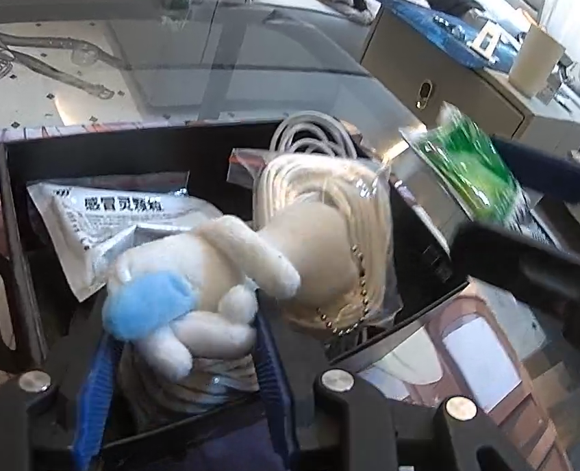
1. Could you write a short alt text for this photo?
A gripper at a cream plush toy over a black box of small items.
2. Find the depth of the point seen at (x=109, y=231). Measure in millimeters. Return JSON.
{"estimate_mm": 134}
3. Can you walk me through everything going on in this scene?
A gripper with black and blue fingers is at a cream plush toy with a blue patch and a beaded chain, in or just above a black open box. The box also holds a white packet with Chinese writing and a coiled pale cable in a clear plastic bag. Around it are a clear see-through surface, a shiny green packet on the right and a wooden cabinet with things on top in the background.
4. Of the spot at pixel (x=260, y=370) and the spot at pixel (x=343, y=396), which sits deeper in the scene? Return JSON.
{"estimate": "spot at pixel (x=260, y=370)"}
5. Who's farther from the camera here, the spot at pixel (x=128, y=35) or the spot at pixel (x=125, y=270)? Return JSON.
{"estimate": "spot at pixel (x=128, y=35)"}
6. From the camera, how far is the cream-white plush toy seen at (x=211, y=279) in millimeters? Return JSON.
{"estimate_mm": 116}
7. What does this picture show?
It shows a gripper reaching for a cream plush toy at a black box that also contains a white printed packet and a bagged, coiled cable.
